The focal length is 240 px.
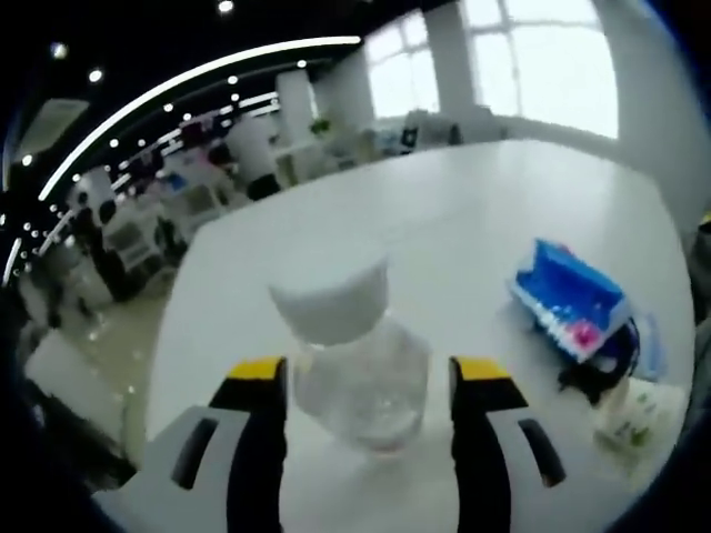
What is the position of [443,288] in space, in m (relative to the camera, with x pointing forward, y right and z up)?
(0.291, 0.101, -0.035)

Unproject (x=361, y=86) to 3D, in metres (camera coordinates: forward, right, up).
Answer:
(3.885, -0.076, 3.580)

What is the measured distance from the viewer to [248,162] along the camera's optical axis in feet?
6.967

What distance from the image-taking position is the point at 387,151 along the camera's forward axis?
2684mm

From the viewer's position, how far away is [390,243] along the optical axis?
0.404 meters

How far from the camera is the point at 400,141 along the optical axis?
2.531 m

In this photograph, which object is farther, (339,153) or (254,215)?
(339,153)

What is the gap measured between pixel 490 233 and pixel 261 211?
66.3 centimetres

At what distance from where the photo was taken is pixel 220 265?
45.4 cm

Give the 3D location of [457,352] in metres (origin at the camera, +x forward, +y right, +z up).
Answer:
(0.211, 0.092, -0.091)

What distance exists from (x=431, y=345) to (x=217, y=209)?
2177 mm

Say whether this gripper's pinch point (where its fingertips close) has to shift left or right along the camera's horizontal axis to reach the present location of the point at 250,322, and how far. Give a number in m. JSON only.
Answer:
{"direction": "left", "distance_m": 0.158}

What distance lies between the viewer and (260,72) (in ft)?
11.652

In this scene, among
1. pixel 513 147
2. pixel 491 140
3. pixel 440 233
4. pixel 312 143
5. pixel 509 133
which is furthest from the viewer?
pixel 312 143

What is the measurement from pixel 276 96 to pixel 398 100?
323.2cm

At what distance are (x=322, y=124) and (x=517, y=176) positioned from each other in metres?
3.244

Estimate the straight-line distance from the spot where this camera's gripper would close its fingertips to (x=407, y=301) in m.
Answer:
0.170

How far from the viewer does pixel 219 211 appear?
5.939 ft

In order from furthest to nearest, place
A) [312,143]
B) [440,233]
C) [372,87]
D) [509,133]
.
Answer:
[372,87] → [312,143] → [509,133] → [440,233]

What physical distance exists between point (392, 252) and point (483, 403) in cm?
32.5

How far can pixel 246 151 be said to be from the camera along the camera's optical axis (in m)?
2.038

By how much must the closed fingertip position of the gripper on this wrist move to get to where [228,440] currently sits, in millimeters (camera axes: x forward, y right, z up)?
(-81, -36, 0)

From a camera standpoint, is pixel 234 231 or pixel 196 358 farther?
pixel 234 231

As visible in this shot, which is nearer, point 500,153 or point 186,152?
point 500,153

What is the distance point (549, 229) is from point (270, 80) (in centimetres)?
639.8

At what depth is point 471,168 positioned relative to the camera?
0.751 metres

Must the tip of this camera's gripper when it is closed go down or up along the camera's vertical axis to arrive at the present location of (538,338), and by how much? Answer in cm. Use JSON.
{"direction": "down", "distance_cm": 3.2}
